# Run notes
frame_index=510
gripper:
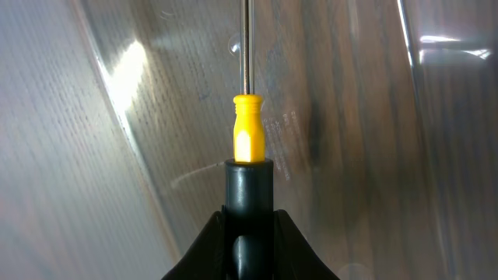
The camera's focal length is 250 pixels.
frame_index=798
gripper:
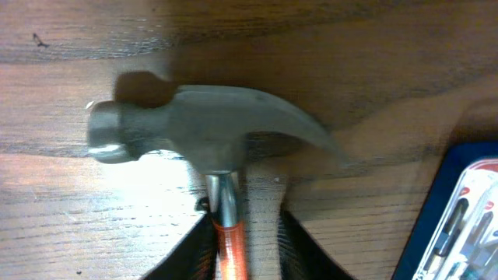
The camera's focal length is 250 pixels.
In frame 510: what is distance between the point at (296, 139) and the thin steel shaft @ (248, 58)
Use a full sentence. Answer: Measured point to point, the point at (296, 139) and the thin steel shaft @ (248, 58) are 59 millimeters apart.
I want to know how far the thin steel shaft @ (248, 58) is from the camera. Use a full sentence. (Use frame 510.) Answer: From the lens, the thin steel shaft @ (248, 58) is about 102 millimeters away.
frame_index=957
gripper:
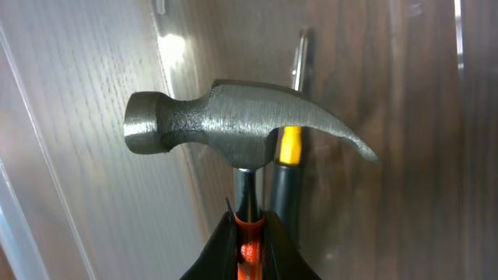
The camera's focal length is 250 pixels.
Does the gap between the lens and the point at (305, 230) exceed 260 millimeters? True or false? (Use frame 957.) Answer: false
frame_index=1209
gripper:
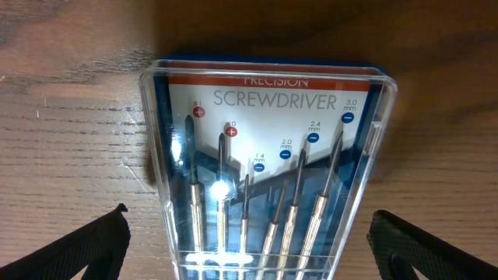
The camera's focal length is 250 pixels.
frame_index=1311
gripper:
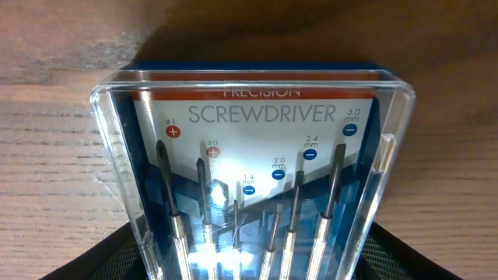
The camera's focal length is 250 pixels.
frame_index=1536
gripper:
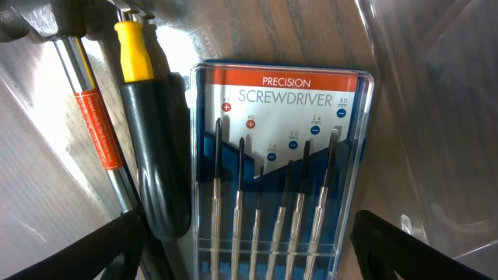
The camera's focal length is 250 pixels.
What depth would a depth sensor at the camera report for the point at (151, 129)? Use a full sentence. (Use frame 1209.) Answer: Judging by eye, the point at (151, 129) is 89 millimeters from the camera.
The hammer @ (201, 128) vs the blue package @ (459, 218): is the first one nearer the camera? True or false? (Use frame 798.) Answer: true
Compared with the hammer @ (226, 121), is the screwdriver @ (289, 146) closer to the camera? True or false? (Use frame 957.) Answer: false
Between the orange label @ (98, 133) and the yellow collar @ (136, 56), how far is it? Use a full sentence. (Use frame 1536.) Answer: Measured in 3D, the distance from the yellow collar @ (136, 56) to the orange label @ (98, 133) is 37 millimeters.
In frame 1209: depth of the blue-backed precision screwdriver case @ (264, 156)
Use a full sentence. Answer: The blue-backed precision screwdriver case @ (264, 156) lies at roughly 95 millimeters from the camera.
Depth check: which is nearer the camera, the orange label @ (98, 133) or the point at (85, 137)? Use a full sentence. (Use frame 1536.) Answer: The nearer to the camera, of the orange label @ (98, 133) and the point at (85, 137), is the orange label @ (98, 133).
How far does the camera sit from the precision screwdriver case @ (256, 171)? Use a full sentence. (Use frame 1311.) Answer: The estimated depth of the precision screwdriver case @ (256, 171) from the camera is 77 millimeters.
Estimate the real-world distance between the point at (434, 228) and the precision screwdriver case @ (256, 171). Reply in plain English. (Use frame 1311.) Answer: Straight-line distance, the point at (434, 228) to the precision screwdriver case @ (256, 171): 78 millimeters.
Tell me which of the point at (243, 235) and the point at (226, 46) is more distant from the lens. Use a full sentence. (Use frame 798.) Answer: In terms of distance to the camera, between the point at (243, 235) and the point at (226, 46) the larger belongs to the point at (243, 235).
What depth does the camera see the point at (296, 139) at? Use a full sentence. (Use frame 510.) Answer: The scene depth at the point at (296, 139) is 143 millimeters.
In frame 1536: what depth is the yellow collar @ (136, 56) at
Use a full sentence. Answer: The scene depth at the yellow collar @ (136, 56) is 103 millimeters.
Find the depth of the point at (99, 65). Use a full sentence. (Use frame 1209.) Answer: Along the camera's viewing axis, the point at (99, 65) is 83 millimeters out.
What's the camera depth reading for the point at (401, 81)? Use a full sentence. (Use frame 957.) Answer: Measured from the camera, the point at (401, 81) is 139 millimeters away.
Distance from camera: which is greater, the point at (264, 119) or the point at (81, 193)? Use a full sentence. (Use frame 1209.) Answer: Given the point at (264, 119) and the point at (81, 193), the farther one from the lens is the point at (81, 193).
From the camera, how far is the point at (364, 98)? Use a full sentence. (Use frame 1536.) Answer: The point at (364, 98) appears at a camera distance of 110 millimeters.
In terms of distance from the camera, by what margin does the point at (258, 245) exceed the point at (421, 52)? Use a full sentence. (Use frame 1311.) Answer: From the viewpoint, the point at (258, 245) is farther than the point at (421, 52) by approximately 26 millimeters.
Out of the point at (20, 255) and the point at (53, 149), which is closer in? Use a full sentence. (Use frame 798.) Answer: Of the point at (20, 255) and the point at (53, 149), the camera is closer to the point at (53, 149).
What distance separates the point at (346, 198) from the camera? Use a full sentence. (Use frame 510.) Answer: The point at (346, 198) lies at roughly 148 millimeters from the camera.
